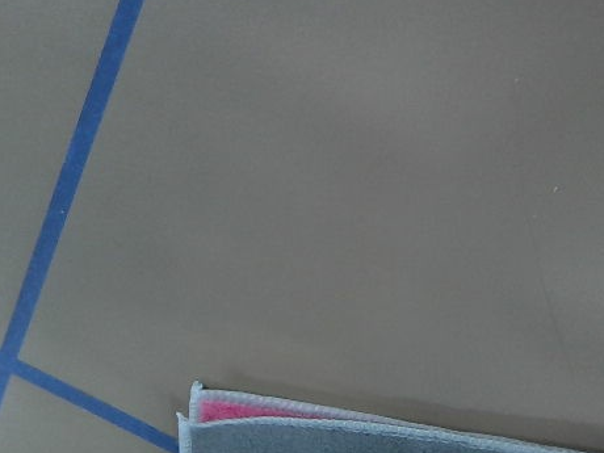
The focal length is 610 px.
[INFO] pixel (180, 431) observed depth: 321 millimeters.
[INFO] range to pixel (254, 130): 272 millimeters.
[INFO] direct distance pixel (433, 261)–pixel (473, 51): 95 millimeters.
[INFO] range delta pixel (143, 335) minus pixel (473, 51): 63 millimeters.
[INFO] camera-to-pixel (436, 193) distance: 271 millimeters.
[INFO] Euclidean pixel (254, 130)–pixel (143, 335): 122 millimeters.
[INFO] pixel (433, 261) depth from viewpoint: 281 millimeters.
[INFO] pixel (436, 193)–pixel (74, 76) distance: 173 millimeters.
